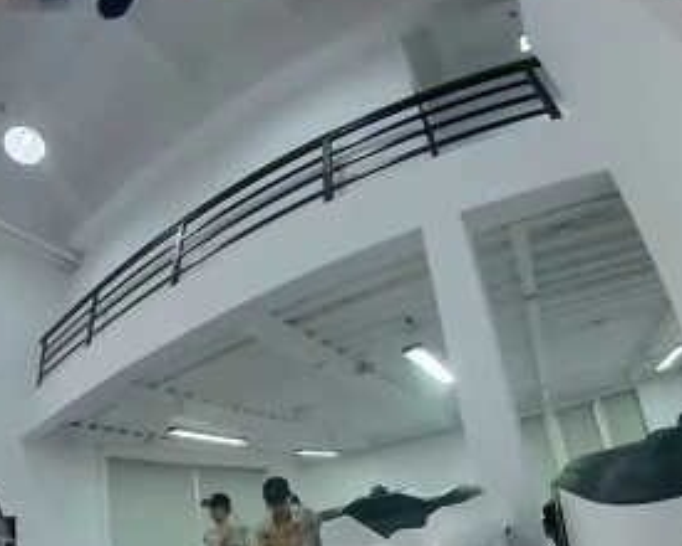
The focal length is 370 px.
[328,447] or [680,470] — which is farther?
[328,447]

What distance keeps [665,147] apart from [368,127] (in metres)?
2.299

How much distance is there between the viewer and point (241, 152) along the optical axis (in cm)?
406.0

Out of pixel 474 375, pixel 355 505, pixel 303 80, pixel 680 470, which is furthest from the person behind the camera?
pixel 303 80

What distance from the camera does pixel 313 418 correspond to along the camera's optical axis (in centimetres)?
519.1

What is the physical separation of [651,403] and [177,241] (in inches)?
259.68

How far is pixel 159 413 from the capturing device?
4487 millimetres

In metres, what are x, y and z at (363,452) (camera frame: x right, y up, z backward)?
(0.262, -2.984, -5.867)

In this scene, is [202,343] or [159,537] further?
[159,537]

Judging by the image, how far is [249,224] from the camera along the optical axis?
10.437 ft

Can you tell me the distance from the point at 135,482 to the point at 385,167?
5.808m

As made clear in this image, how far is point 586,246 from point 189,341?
303.3cm

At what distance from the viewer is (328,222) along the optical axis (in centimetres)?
236.1

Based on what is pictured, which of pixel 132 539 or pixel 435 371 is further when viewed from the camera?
pixel 132 539

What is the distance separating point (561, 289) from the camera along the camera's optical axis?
2.915 metres

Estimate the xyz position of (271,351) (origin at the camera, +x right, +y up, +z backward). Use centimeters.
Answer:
(-66.6, -70.7, -358.3)

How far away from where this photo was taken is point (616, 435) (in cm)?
444.9

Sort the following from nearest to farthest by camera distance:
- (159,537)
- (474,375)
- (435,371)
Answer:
(474,375), (435,371), (159,537)

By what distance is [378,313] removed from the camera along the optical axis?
3239 millimetres

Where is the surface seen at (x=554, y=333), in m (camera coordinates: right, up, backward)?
(2.295, -0.570, -3.609)

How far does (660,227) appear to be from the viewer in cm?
114.7

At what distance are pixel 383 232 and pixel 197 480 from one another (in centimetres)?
635.6

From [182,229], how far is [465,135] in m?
2.626
